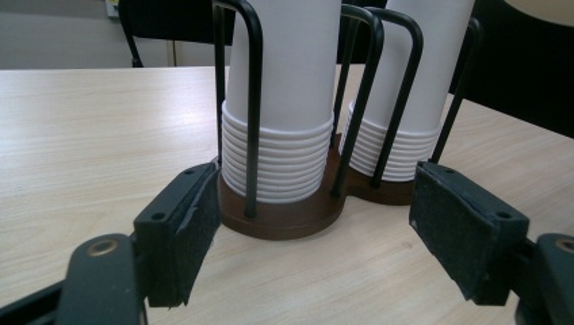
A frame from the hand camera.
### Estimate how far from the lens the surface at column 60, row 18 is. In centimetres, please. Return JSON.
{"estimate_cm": 117.1}

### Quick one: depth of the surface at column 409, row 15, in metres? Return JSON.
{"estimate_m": 0.187}

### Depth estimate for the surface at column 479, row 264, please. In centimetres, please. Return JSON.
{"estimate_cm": 7.0}

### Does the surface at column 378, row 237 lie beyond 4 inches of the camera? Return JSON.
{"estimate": true}

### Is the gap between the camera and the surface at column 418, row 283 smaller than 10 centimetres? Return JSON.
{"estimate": false}

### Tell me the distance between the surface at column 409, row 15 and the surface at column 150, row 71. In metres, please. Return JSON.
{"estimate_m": 0.397}

